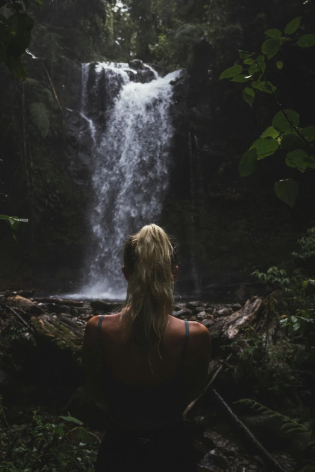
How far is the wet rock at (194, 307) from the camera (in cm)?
761.3
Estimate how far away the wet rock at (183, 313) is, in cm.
691.8
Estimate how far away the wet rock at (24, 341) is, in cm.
491.0
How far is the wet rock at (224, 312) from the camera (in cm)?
716.2
